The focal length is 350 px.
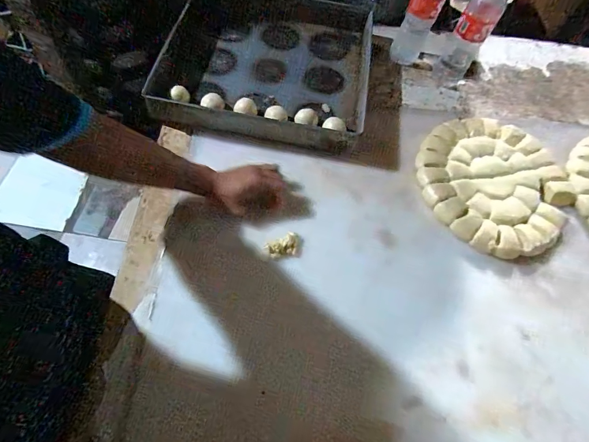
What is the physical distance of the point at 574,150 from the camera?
73.2cm

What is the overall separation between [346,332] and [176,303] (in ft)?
0.848

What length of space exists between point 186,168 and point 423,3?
1.952 ft

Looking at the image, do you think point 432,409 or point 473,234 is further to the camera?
point 473,234

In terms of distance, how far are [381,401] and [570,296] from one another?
14.38 inches

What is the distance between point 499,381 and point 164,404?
1.520ft

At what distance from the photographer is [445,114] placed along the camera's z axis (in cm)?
76.8

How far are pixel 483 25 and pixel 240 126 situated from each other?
0.506 metres

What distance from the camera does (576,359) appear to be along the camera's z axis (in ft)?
1.792

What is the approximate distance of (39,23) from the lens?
1.762 feet

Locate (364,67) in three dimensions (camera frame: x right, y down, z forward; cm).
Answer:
(16.4, -36.4, 81.5)

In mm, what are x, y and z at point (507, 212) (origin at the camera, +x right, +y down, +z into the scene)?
(375, -17, 639)

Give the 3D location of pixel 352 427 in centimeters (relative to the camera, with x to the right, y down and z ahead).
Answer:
(7.3, 26.4, 46.1)

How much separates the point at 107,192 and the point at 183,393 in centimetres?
141.9

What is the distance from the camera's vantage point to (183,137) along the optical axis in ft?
2.183

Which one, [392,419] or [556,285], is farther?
[556,285]

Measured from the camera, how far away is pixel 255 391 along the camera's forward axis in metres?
0.480

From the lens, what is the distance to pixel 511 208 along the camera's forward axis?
64.4 cm

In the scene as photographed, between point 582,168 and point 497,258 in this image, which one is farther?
point 582,168

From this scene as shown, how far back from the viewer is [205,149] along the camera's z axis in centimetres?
66.8

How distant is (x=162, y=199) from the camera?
0.578 meters

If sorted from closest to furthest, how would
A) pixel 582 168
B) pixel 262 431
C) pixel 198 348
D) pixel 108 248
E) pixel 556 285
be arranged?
pixel 262 431 → pixel 198 348 → pixel 556 285 → pixel 582 168 → pixel 108 248

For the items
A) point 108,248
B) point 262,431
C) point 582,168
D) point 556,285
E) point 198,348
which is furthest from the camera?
point 108,248
